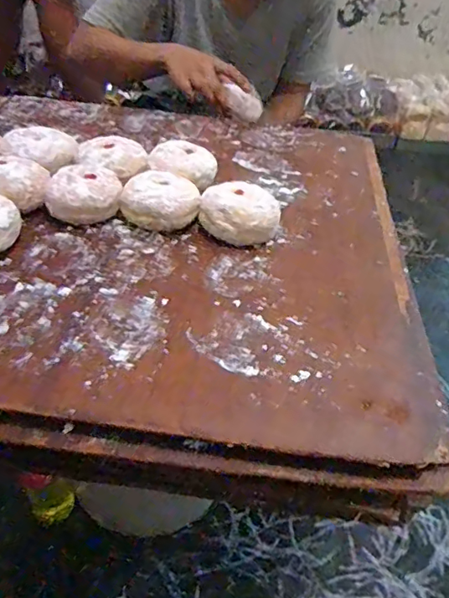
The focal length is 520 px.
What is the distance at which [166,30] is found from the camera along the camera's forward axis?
105.7 cm

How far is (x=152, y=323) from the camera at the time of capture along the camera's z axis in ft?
1.478

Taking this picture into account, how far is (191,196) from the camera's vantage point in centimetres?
55.3

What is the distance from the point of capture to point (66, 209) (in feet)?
1.747

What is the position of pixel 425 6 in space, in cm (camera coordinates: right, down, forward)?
(76.1, -111.2, 198.6)

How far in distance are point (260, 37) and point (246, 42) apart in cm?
2.9

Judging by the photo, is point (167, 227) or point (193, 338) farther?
point (167, 227)

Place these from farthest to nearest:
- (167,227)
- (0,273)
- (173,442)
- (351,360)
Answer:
(167,227) > (0,273) > (351,360) > (173,442)

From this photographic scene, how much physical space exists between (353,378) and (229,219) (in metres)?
0.204

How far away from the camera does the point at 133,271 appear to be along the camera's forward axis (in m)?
0.502

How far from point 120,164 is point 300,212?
217 mm

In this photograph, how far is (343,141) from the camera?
77.5 centimetres

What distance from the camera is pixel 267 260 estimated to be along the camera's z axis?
0.532 m

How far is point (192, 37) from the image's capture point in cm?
106.1

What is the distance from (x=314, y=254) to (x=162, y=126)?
0.350 metres

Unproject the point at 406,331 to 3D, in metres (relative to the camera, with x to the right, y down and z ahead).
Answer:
(0.166, 0.030, 0.476)

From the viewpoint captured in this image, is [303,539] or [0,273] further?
[303,539]

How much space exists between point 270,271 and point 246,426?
187 mm

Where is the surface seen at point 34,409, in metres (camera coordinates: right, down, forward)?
(-0.138, 0.080, 0.374)

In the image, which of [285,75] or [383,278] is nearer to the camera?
[383,278]

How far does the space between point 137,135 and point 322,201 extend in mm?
290

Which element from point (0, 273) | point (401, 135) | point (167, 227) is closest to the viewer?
point (0, 273)

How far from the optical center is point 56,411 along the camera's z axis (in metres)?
0.376
